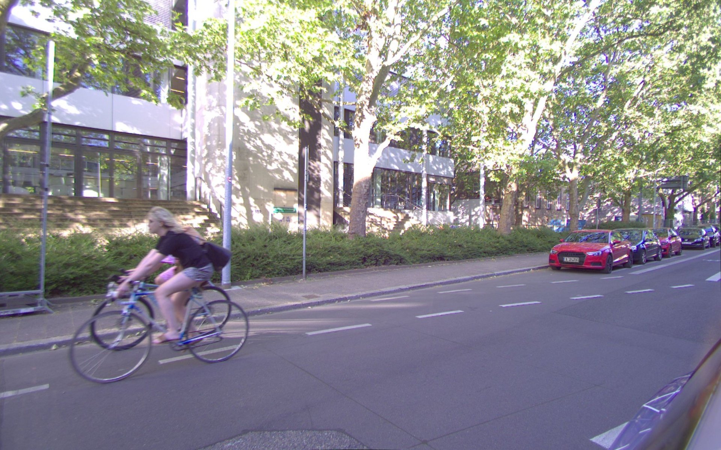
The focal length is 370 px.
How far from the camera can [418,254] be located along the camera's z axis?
41.3 feet

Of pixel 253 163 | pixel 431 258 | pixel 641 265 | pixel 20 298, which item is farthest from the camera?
pixel 253 163

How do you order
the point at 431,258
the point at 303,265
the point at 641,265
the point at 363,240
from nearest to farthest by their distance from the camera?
the point at 303,265
the point at 363,240
the point at 431,258
the point at 641,265

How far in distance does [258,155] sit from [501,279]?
11.8 metres

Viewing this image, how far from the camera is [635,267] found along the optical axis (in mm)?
13328

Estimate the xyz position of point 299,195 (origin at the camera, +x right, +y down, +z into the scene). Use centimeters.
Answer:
(-283, -123, 1868)

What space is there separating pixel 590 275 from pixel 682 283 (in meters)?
2.18

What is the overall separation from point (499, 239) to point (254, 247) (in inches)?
427

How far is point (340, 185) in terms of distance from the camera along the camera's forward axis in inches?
844

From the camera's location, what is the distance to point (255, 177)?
1711cm

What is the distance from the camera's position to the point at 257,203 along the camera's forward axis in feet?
56.4

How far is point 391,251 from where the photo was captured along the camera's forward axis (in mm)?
11517

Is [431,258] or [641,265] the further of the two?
[641,265]

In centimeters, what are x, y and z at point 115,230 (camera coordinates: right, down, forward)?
(-792, 30, 1230)

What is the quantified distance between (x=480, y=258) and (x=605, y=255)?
13.4ft

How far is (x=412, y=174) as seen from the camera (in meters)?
37.0

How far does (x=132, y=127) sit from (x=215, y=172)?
5448 mm

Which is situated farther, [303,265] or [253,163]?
[253,163]

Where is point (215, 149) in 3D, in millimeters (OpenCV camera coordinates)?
(-6215, -3037, 16540)

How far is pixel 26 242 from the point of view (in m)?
7.28

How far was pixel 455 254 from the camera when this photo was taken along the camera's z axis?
13.7 m

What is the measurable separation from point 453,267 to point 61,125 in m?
17.8

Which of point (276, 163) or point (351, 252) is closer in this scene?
point (351, 252)
